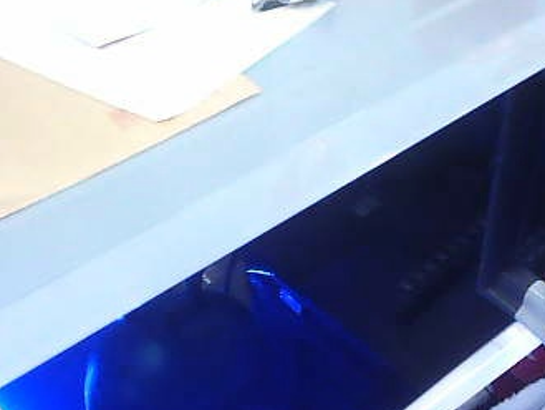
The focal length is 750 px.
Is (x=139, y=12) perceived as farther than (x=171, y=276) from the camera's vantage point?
Yes

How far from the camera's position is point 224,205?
1.026 ft

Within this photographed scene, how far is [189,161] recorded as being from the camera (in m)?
0.333

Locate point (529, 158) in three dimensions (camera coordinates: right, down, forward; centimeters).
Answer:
(15.2, -2.7, 43.8)

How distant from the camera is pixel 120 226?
30.8 centimetres

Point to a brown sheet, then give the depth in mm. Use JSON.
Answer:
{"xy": [10, 135], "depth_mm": 351}

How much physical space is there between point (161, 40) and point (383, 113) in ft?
0.421

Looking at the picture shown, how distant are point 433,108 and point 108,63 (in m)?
0.165

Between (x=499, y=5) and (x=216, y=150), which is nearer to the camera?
(x=216, y=150)

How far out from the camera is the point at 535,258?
1.614 ft

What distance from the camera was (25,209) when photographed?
31.9 cm

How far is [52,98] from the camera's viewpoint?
0.368 metres

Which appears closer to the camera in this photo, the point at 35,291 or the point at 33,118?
the point at 35,291

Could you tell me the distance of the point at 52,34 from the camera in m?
0.407

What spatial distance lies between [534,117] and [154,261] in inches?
9.29

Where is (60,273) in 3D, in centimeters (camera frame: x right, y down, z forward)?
(-8.1, 2.6, 29.3)

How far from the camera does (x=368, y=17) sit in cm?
40.5

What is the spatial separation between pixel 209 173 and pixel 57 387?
4.10 inches
